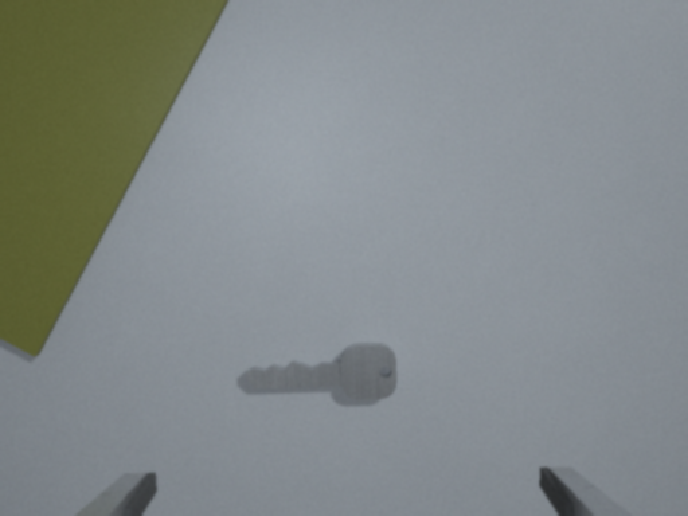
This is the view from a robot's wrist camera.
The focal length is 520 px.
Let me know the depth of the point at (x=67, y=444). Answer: about 176 mm
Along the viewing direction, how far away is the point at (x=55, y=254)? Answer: about 166 mm
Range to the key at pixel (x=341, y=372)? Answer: about 170 mm
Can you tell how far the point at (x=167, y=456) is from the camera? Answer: about 177 mm
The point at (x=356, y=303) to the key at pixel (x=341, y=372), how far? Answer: about 23 mm
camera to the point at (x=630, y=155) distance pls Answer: about 167 mm
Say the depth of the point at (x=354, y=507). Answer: about 180 mm
